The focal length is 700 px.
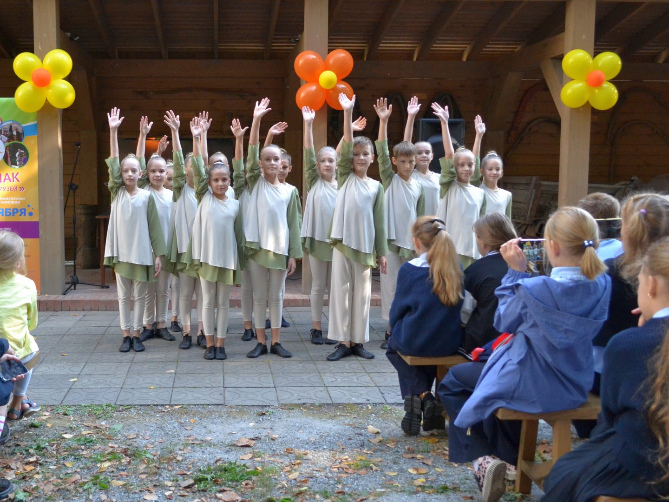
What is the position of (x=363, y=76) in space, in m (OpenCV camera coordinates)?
(0.47, -2.83, 11.44)

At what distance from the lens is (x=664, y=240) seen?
228cm

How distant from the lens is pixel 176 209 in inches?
240

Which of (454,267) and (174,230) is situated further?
(174,230)

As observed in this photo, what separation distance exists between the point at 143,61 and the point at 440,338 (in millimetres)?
8818

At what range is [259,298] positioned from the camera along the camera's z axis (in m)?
5.74

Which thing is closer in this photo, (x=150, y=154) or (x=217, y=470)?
(x=217, y=470)

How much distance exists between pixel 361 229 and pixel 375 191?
0.35 meters

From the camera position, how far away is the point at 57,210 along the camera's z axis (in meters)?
7.60

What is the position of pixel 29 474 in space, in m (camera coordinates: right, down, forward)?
(-1.50, 1.10, 3.40)

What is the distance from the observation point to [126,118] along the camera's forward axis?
11485 millimetres

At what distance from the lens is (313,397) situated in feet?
15.4

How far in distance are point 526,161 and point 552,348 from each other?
1019cm

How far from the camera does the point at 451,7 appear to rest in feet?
32.0

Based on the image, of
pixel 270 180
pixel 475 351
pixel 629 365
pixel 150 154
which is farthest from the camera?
pixel 150 154

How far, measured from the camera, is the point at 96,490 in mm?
3258

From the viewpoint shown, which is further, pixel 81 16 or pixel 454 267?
pixel 81 16

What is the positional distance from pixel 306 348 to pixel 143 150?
7.45 feet

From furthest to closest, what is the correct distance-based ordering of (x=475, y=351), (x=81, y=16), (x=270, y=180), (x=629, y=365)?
(x=81, y=16)
(x=270, y=180)
(x=475, y=351)
(x=629, y=365)

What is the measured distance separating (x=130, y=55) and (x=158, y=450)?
352 inches

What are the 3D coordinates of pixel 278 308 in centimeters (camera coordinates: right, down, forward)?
(-47, 48, 582)

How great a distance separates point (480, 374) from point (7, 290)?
8.33ft

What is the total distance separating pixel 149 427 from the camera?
4076 millimetres
